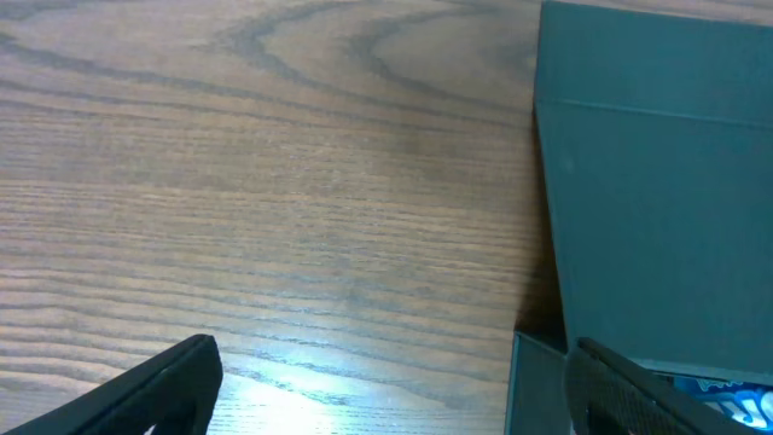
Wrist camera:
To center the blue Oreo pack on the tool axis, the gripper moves 205 millimeters right and 121 millimeters down.
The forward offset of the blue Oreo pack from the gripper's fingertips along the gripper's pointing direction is 86 millimeters.
